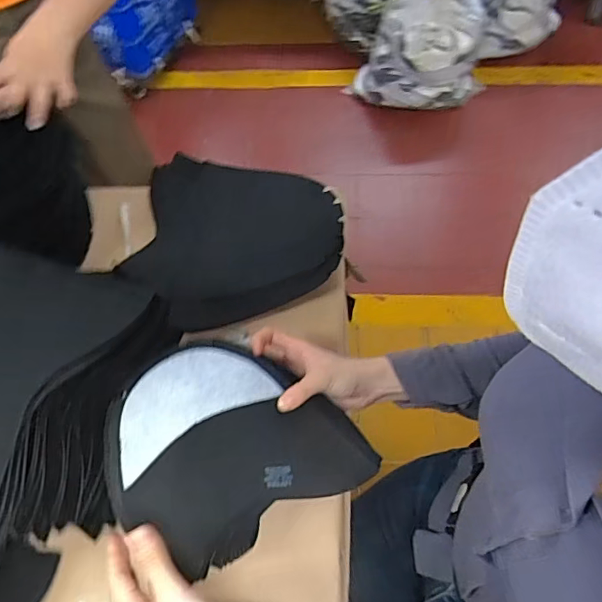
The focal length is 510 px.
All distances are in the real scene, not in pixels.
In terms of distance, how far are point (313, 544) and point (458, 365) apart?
23.3cm

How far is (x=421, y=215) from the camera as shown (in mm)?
1592

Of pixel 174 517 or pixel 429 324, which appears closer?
pixel 174 517

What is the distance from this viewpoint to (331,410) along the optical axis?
1.671ft

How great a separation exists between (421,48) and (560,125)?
549 millimetres

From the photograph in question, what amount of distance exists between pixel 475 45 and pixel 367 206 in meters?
0.641

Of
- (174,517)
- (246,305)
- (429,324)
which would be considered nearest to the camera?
(174,517)

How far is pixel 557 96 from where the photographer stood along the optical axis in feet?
5.842

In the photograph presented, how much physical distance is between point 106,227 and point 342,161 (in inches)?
46.51

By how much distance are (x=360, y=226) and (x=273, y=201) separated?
3.076ft

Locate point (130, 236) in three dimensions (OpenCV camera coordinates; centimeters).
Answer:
(-22.8, -8.6, 67.9)

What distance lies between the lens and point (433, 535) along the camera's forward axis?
50.6 centimetres

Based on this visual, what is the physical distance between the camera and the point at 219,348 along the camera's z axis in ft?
1.707

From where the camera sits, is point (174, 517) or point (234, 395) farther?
point (234, 395)

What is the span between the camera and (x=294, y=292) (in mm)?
618

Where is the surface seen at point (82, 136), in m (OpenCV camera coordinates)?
(-0.335, -0.251, 0.778)

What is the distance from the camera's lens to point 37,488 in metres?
0.481

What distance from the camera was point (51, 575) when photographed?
49.5 cm

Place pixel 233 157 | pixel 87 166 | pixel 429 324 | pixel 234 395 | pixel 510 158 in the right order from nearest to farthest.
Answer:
pixel 234 395, pixel 87 166, pixel 429 324, pixel 510 158, pixel 233 157

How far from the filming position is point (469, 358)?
1.709 ft

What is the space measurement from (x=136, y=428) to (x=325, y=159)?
146.2 cm

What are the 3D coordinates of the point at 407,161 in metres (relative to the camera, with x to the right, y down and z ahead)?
(0.363, -0.474, 1.733)
